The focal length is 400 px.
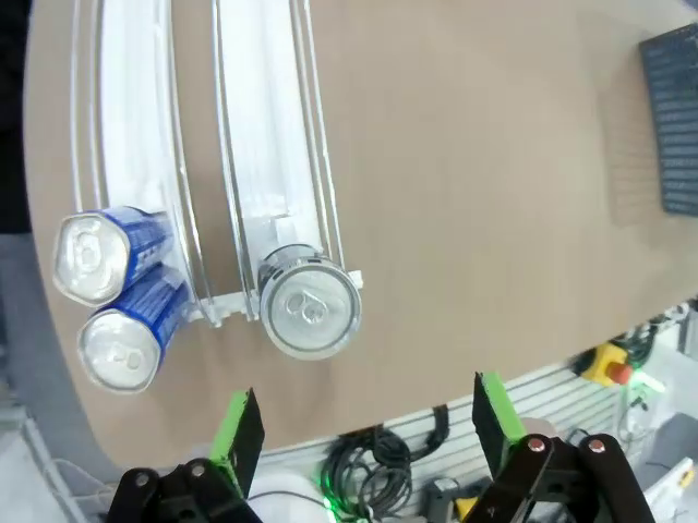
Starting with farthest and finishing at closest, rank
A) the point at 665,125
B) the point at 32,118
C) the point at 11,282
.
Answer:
the point at 11,282 → the point at 665,125 → the point at 32,118

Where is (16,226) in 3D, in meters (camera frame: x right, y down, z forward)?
(-0.786, -0.099, 0.697)

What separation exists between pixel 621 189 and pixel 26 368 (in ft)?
5.781

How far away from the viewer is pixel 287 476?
1.705ft

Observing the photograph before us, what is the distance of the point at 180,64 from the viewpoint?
29.9 centimetres

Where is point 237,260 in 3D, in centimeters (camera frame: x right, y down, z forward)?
(-9.8, -0.6, 33.9)

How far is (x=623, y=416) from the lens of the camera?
0.689 metres

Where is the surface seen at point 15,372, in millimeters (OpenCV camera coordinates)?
(-1260, 395, 1075)

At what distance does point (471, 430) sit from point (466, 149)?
460 mm

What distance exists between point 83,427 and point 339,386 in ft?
4.426

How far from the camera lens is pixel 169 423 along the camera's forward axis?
34.9cm

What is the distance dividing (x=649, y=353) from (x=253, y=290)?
801 mm

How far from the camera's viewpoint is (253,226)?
0.334 m

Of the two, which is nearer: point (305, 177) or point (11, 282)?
point (305, 177)

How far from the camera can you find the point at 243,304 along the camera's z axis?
345 mm

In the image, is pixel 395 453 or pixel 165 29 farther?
pixel 395 453

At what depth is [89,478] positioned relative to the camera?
1191 millimetres

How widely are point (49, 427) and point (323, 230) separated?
152.6cm

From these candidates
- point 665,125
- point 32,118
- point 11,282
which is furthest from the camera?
point 11,282

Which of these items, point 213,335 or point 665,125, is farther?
point 665,125

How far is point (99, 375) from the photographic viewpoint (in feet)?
0.634

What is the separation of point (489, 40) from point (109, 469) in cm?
172.3

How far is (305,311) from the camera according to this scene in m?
0.214
